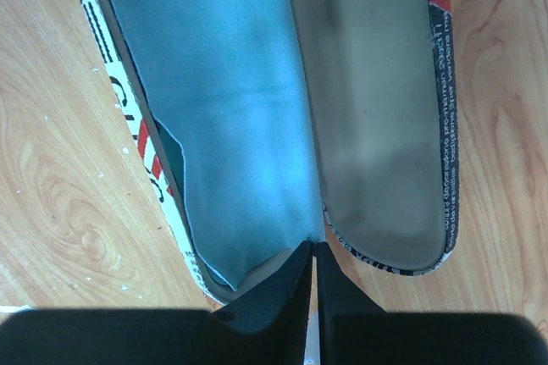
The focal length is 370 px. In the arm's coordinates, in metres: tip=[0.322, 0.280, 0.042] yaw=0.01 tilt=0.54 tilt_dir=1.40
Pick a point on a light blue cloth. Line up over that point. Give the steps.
Light blue cloth: pixel (213, 47)
Going straight down, the gripper lands at: (311, 227)
Error right in the picture ≈ -0.032 m
Error up in the picture ≈ 0.076 m
Picture right, in the arm's axes = (cos(yaw), sin(yaw)) = (cos(0.01), sin(0.01)) = (1.000, 0.010)
Picture up, in the arm's axes = (-sin(yaw), cos(yaw)) = (-0.010, 1.000)
Move = error right × picture right + error up × picture up = -0.032 × (1.000, 0.010) + 0.076 × (-0.010, 1.000) = (-0.033, 0.076) m
Target = tip + move = (0.322, 0.280) + (-0.033, 0.076) = (0.289, 0.356) m
Length of the move = √((-0.033)² + 0.076²) = 0.083 m
Lined up already (within 0.02 m)? 0.083 ≥ 0.02, so no
